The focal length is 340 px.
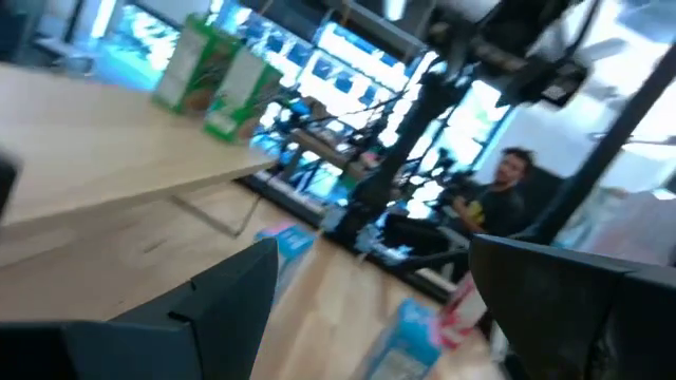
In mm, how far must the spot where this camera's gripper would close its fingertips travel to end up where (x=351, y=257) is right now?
653

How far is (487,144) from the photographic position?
392.5 cm

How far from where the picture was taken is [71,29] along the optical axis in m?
3.88

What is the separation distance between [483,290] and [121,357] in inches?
3.59

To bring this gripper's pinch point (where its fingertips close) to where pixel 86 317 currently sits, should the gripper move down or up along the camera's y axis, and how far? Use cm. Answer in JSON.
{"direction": "down", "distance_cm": 9.0}

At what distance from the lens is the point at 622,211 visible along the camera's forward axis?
287.7 cm

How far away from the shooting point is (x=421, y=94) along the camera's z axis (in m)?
0.68

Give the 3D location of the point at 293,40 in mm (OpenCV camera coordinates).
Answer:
(-557, -1772, 3949)

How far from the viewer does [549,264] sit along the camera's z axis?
0.07m

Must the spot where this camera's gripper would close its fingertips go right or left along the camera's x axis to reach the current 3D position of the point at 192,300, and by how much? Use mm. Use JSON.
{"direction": "left", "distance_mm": 39}

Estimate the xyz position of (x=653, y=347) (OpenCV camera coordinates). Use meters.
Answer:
(0.045, 0.022, 0.049)

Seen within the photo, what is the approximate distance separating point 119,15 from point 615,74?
6.02 m

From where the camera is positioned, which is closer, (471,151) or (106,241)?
(106,241)

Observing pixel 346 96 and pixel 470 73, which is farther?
pixel 346 96

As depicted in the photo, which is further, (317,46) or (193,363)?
(317,46)

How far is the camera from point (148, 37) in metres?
4.63

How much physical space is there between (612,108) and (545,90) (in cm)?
429.1

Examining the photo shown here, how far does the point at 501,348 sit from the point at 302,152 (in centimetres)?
161.3

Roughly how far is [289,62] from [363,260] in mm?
3689

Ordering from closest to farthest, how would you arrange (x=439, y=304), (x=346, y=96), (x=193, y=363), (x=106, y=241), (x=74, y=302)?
(x=193, y=363)
(x=74, y=302)
(x=106, y=241)
(x=439, y=304)
(x=346, y=96)

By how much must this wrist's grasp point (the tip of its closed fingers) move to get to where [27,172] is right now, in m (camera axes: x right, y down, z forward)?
(-0.184, -0.031, 0.078)

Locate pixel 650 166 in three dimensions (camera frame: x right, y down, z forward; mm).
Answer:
(3020, -265, 3303)

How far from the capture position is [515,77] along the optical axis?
360 mm

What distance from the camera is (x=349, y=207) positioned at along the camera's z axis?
774 mm

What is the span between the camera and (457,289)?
0.64 metres

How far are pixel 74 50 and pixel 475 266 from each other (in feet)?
15.49

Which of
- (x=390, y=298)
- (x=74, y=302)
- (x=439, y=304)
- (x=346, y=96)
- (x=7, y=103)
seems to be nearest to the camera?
(x=7, y=103)
